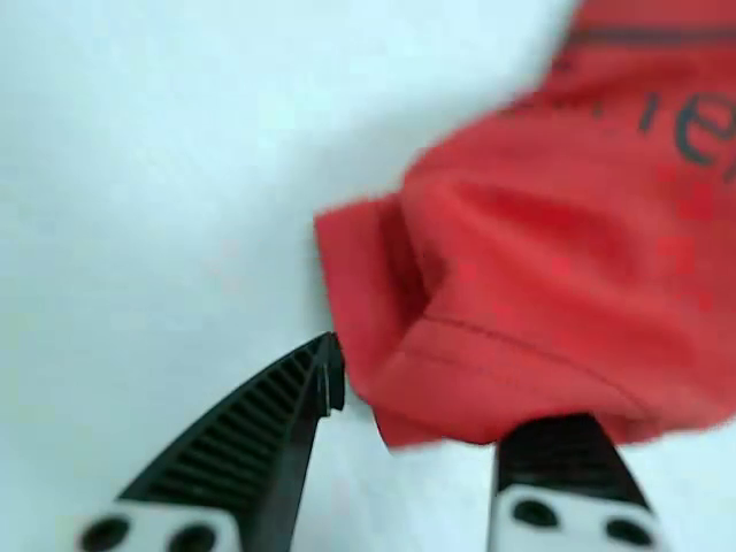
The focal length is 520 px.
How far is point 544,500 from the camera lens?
3.05 inches

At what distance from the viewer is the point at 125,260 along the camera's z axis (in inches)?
6.24

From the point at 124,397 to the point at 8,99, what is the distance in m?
0.096

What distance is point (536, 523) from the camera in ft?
0.246

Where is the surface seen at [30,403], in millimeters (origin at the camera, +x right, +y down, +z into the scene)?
(-115, 43, 178)

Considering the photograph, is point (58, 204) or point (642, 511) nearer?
point (642, 511)

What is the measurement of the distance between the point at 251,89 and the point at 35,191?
2.85 inches

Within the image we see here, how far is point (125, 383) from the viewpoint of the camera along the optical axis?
17.2 centimetres

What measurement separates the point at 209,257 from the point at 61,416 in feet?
0.269

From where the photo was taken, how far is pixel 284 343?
0.163 metres

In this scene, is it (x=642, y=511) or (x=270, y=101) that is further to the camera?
(x=270, y=101)

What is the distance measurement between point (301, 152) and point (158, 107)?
4.1 centimetres

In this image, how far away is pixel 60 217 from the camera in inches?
6.12

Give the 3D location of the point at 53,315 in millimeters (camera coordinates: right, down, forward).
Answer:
(-100, 12, 166)

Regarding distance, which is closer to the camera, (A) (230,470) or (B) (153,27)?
(A) (230,470)

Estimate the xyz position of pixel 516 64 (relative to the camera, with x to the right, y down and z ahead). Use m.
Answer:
(0.038, -0.054, 0.133)

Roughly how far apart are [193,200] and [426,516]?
12.9cm

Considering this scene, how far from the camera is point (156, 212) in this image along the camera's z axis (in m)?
0.153

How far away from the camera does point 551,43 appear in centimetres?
13.0

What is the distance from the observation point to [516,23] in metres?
0.130

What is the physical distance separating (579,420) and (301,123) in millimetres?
100
